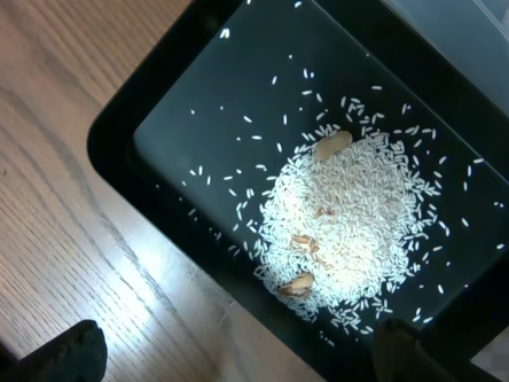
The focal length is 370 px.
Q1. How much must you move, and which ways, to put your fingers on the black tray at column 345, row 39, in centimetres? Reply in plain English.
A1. For the tool tip to get to the black tray, move it 7.4 cm to the right, 6.4 cm up and 20.1 cm forward.

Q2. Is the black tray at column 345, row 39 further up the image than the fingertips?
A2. Yes.

